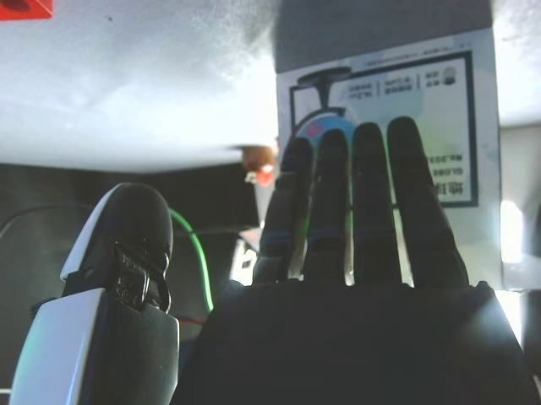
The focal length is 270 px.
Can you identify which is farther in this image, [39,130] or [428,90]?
[39,130]

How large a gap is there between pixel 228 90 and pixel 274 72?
55 mm

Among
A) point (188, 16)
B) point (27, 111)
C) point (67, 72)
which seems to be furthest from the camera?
point (27, 111)

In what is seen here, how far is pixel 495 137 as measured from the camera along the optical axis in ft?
0.52

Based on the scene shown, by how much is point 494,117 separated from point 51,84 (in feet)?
1.07

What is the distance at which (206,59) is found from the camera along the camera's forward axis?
0.19m

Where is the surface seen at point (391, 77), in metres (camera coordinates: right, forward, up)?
(0.069, 0.178, 0.087)

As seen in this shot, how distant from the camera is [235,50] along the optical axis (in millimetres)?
181

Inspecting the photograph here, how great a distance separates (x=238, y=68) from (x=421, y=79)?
5.04 inches

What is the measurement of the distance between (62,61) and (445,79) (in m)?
0.26

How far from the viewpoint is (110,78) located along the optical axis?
21.8 cm

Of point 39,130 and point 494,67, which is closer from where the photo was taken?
point 494,67

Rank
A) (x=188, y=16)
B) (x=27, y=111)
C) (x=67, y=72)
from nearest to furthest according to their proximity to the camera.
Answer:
1. (x=188, y=16)
2. (x=67, y=72)
3. (x=27, y=111)

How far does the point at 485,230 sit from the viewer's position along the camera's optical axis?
162 millimetres

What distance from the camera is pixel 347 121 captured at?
191 mm

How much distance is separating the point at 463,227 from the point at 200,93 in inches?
9.31

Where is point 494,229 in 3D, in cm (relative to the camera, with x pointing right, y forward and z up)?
(12.2, 16.0, -1.1)

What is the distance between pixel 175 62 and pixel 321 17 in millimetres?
109

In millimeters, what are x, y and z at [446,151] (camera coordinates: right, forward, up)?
(98, 168, 36)

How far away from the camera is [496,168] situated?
158 millimetres

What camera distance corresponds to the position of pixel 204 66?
0.20m

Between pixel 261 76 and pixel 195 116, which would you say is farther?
pixel 195 116

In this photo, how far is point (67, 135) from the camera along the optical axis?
1.285 feet
